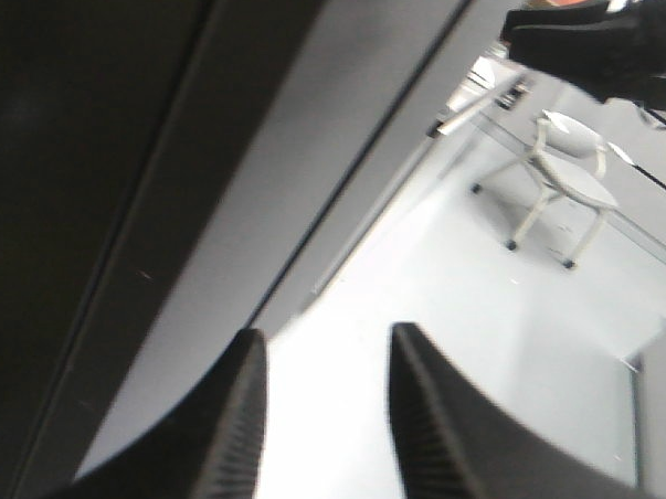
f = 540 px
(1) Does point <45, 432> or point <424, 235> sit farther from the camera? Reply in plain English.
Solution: It would be point <424, 235>.
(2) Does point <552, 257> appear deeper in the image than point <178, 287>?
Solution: Yes
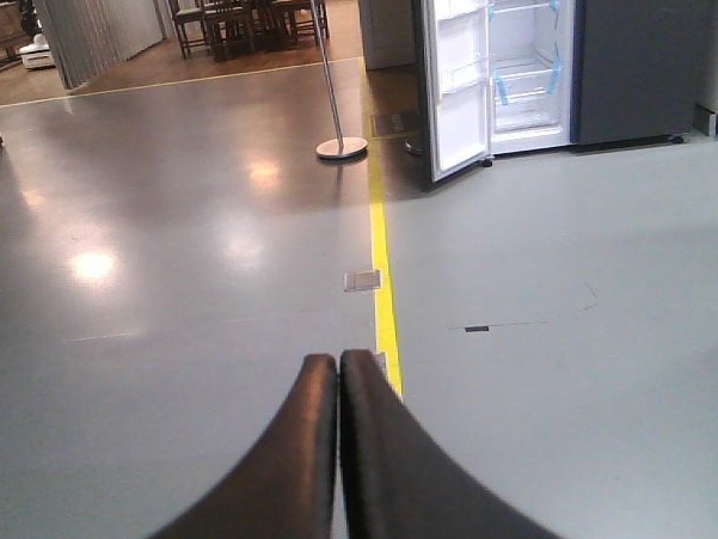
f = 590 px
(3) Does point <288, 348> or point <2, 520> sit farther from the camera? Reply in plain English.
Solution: It would be point <288, 348>.
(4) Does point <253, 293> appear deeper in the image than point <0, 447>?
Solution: Yes
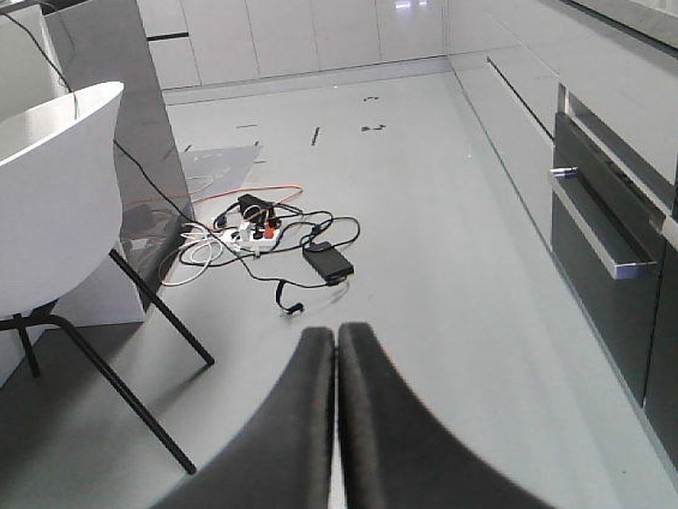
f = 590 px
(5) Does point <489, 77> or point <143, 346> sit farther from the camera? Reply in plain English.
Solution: It would be point <489, 77>.
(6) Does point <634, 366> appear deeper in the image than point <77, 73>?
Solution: No
